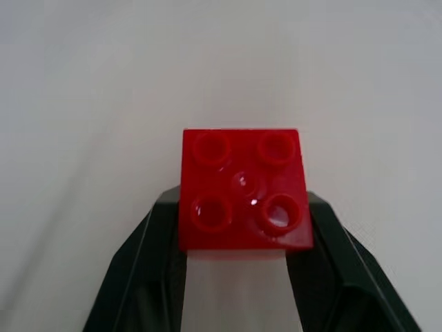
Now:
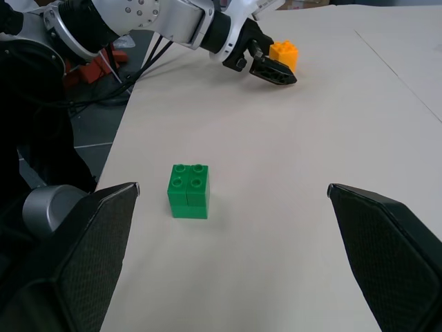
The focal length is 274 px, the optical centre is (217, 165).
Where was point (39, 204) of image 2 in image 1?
out of view
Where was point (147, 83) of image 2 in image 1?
out of view
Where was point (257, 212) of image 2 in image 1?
[59, 37]
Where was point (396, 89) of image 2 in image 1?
out of view
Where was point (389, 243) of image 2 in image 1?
on the gripper
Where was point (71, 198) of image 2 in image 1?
out of view
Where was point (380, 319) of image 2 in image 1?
on the gripper
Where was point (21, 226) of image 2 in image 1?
out of view
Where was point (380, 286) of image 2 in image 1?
on the gripper
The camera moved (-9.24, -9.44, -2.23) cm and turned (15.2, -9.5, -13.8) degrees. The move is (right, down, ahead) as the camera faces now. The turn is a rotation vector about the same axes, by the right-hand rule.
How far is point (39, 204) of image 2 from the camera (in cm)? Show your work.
Same point in image 1: out of view, so can't triangulate
Estimated depth ≈ 35.1 cm
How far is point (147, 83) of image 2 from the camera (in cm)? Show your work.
Same point in image 1: out of view, so can't triangulate
Estimated depth ≈ 40.8 cm
